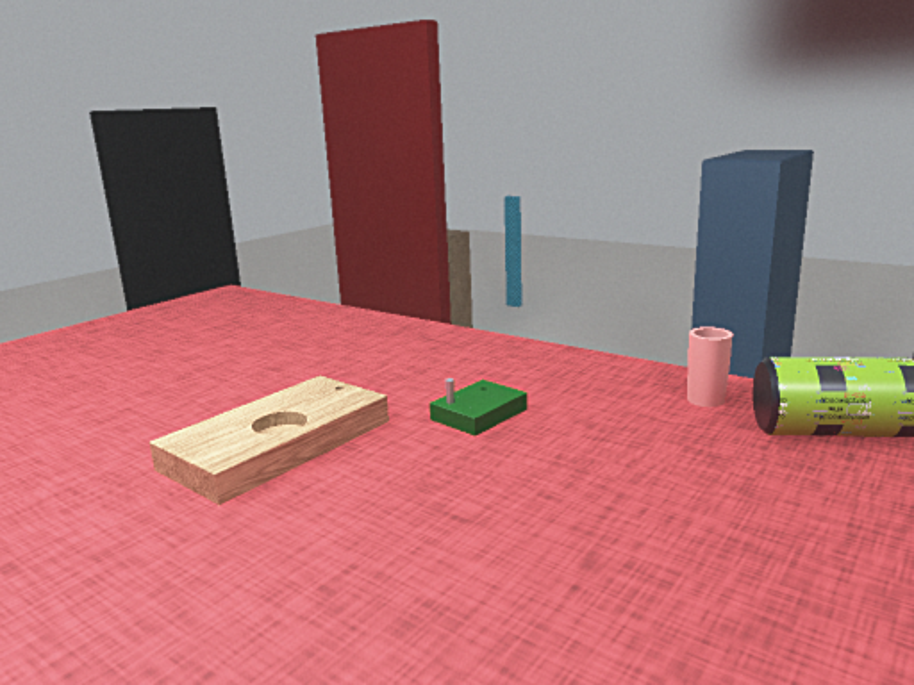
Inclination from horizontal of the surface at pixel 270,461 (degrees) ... 89 deg
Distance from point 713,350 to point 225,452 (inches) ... 17.1 inches
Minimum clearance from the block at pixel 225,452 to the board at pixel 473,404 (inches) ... 1.5 inches
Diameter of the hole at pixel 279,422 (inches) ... 1.9 inches
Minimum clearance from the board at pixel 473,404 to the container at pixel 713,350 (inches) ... 6.1 inches
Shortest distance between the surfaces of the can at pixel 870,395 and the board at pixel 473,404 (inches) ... 7.9 inches
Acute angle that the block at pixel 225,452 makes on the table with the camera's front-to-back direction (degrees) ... 40 deg
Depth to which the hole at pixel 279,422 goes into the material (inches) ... 0.5 inches
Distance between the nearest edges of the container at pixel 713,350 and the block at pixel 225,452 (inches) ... 11.3 inches
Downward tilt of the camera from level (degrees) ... 18 deg
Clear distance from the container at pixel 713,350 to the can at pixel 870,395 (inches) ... 1.2 inches
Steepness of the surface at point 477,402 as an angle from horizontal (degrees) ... 0 deg
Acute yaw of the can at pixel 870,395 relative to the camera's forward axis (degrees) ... 82 deg
